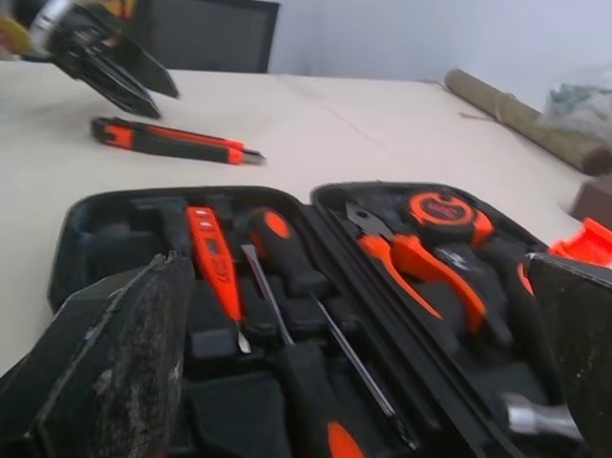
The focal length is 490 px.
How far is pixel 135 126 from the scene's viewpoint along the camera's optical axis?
1.432 ft

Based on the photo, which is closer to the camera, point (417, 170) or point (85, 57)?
point (85, 57)

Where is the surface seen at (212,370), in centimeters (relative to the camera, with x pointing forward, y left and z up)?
(21.2, 4.0, -6.1)

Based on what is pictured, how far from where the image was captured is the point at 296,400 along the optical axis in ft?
0.643

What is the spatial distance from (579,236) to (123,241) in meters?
0.290

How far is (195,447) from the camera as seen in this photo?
0.178 meters

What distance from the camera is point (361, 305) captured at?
25.1cm

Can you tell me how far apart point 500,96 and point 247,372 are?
0.728 m

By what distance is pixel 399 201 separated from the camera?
14.77 inches

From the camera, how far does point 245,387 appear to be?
0.669 ft

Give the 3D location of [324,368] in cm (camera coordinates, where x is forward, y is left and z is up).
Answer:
(22.1, -0.8, -6.3)

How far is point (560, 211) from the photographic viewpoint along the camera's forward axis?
49.3cm

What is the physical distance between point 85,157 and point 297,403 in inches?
12.29

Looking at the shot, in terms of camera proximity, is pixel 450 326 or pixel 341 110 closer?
pixel 450 326

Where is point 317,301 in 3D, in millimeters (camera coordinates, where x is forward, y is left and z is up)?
(256, -6, -38)

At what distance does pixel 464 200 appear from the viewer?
38.1cm

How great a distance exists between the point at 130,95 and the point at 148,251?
222mm

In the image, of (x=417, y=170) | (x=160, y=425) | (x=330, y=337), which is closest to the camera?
(x=160, y=425)

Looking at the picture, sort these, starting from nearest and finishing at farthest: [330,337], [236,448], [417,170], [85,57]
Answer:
[236,448]
[330,337]
[85,57]
[417,170]

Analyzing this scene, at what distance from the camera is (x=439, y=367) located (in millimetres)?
218

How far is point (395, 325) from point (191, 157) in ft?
0.911

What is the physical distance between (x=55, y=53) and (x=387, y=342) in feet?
1.223

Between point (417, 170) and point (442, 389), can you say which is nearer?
point (442, 389)
